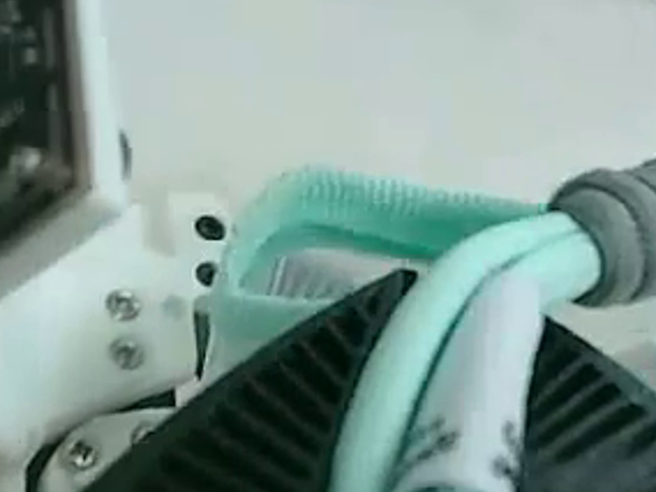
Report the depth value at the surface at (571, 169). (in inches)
17.4 inches
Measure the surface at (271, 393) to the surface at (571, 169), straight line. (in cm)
34.9 centimeters
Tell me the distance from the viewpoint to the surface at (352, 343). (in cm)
12.3 centimeters
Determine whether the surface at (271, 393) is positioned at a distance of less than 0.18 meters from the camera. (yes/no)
Yes
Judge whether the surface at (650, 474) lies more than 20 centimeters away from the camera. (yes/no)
No
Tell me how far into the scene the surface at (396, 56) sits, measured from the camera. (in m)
0.463 meters
